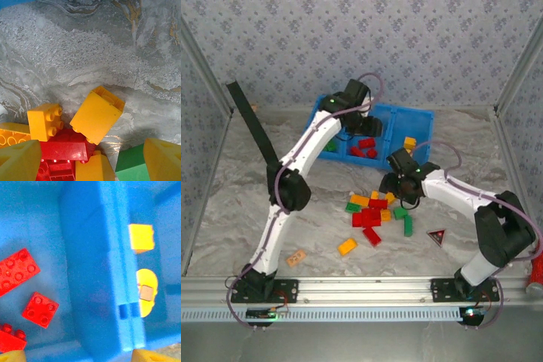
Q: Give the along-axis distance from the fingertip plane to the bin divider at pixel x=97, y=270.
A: Around 8.8 centimeters to go.
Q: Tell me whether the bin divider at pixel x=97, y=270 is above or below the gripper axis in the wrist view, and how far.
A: 1.5 centimeters up.
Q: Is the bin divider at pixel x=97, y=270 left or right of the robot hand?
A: Right!
